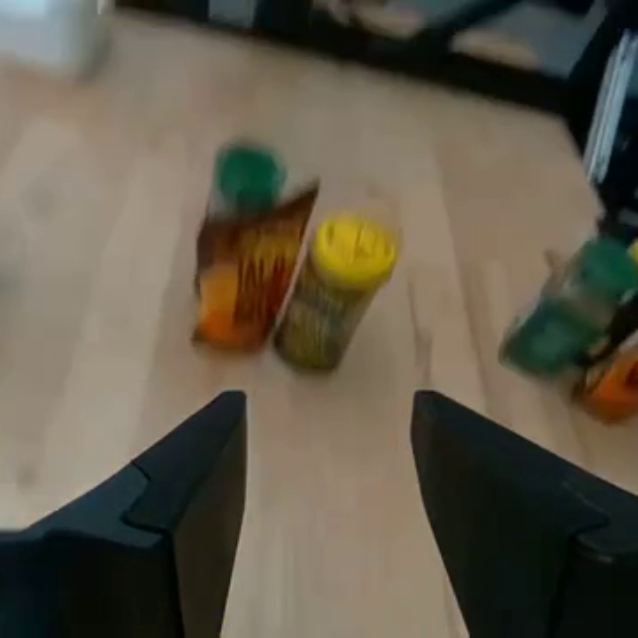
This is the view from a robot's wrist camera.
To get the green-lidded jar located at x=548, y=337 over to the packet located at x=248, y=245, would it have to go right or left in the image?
left
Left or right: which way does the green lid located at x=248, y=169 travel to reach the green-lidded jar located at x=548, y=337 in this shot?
right
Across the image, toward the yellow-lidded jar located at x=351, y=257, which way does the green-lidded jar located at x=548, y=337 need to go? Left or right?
left
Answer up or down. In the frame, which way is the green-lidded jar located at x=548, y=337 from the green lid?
down
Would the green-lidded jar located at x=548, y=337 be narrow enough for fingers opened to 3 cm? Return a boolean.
false
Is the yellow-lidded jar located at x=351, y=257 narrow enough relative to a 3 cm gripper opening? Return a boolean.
false
